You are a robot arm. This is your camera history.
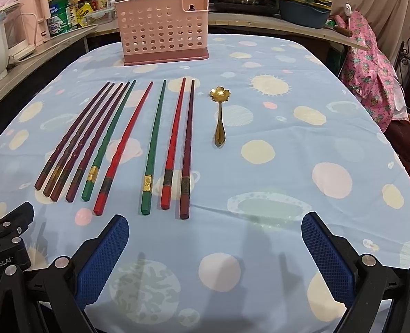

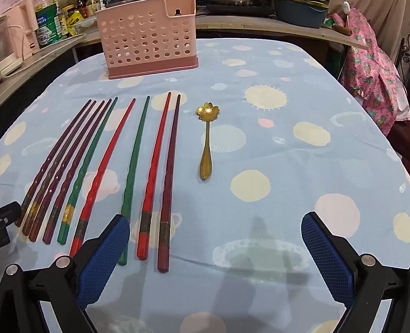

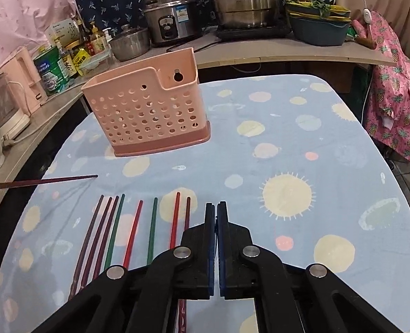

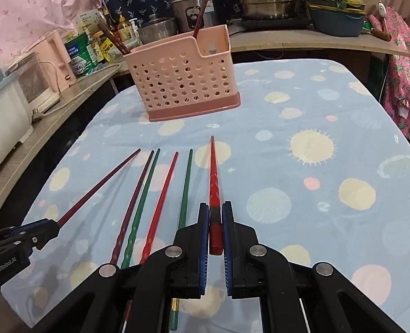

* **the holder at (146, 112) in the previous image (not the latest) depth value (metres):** 0.315
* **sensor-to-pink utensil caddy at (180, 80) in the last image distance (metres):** 0.353
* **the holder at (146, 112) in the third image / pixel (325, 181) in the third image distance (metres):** 0.277
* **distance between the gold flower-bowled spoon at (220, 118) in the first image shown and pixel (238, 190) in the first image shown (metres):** 0.110
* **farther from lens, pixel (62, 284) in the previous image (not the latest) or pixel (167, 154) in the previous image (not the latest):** pixel (167, 154) in the previous image (not the latest)
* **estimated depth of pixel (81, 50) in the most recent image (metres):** 0.729
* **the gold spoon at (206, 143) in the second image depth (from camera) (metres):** 0.230
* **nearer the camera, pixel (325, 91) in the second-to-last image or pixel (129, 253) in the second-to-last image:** pixel (129, 253) in the second-to-last image
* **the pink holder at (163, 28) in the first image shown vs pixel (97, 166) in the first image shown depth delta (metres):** 0.141
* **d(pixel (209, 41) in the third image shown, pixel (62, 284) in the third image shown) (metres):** 0.886
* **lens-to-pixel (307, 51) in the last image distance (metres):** 0.577
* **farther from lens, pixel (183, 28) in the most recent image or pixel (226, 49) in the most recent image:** pixel (183, 28) in the most recent image
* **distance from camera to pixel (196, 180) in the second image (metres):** 0.198
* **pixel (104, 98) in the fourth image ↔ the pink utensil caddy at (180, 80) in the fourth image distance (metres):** 0.490
